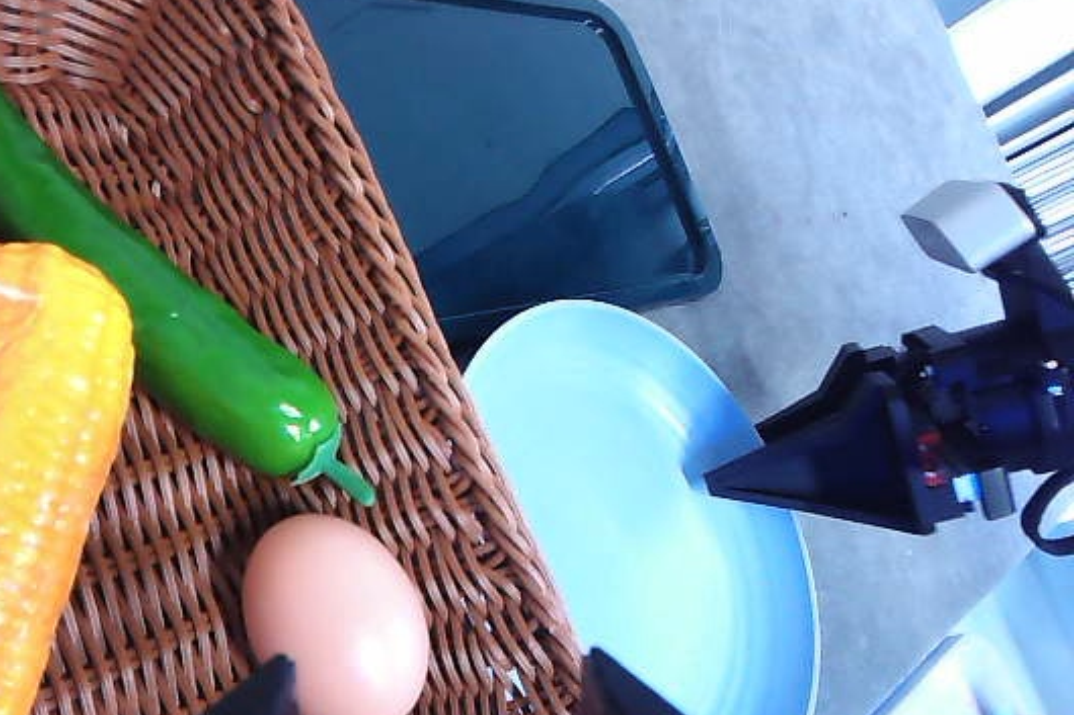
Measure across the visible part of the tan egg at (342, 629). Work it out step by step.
Actual size ≈ 5.8 cm
Edge pixels: (267, 534), (407, 712)
Size in the image = √((407 − 267)² + (712 − 534)²) = 226 px
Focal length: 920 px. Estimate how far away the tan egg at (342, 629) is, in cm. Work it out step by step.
Distance from the camera = focal length × actual size ÷ size in the image = 920 × 5.8 ÷ 226 = 23.6 cm
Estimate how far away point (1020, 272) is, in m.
0.324
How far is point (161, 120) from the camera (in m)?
0.279
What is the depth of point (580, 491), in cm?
36.7
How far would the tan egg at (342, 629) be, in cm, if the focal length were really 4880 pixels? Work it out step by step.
Distance from the camera = focal length × actual size ÷ size in the image = 4880 × 5.8 ÷ 226 = 125.2 cm
